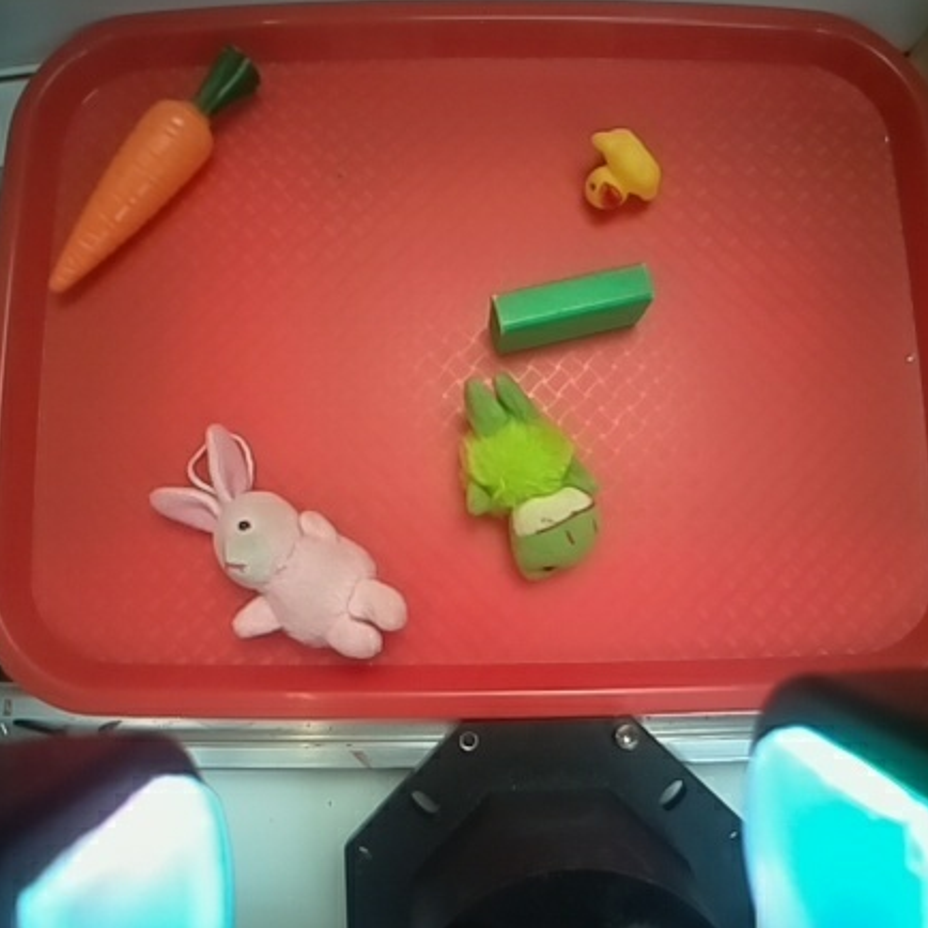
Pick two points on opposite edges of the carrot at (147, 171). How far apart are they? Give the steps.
Physical size ≈ 3.0 cm
Opposite edges: (121, 150), (174, 193)
Size in the image = √((174 − 121)² + (193 − 150)²) = 68 px
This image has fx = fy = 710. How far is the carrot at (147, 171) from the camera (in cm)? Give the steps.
Depth = focal length × physical size ÷ size in the image = 710 × 3.0 ÷ 68 = 31.3 cm
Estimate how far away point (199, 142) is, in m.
0.30
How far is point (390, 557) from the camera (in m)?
0.30
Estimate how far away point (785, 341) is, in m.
0.31
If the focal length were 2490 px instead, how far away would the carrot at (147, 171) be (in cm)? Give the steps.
Depth = focal length × physical size ÷ size in the image = 2490 × 3.0 ÷ 68 = 109.9 cm
